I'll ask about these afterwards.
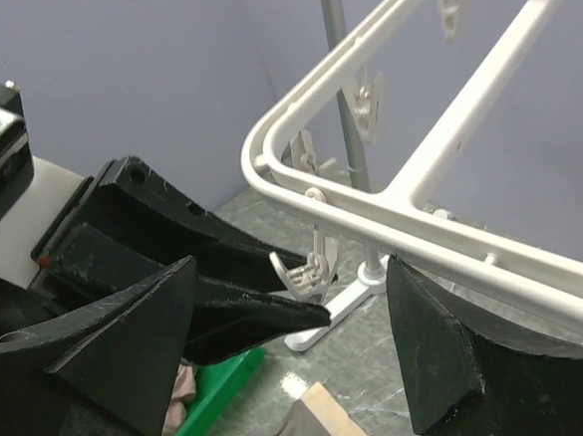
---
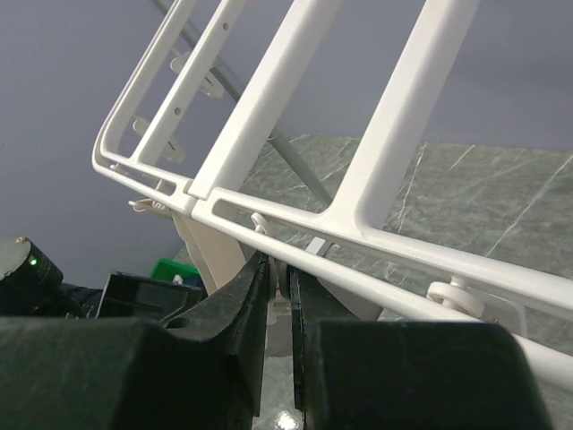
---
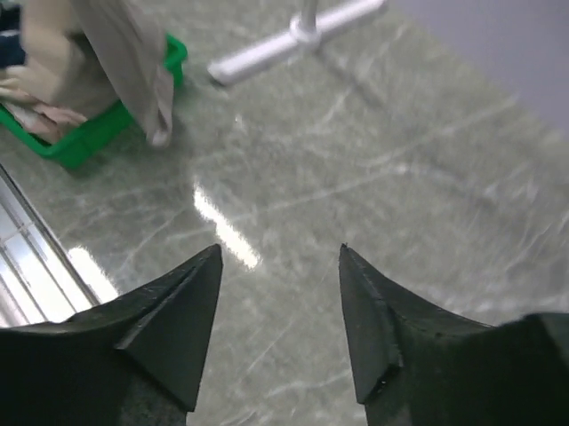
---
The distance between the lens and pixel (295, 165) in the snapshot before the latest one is 574 millimetres.
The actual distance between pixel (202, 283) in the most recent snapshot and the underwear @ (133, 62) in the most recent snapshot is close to 331 millimetres.
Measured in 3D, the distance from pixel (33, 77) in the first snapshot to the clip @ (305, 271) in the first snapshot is 685 millimetres.
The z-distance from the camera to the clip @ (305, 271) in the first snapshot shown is 189 millimetres.
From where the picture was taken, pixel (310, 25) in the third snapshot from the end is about 731 millimetres away.
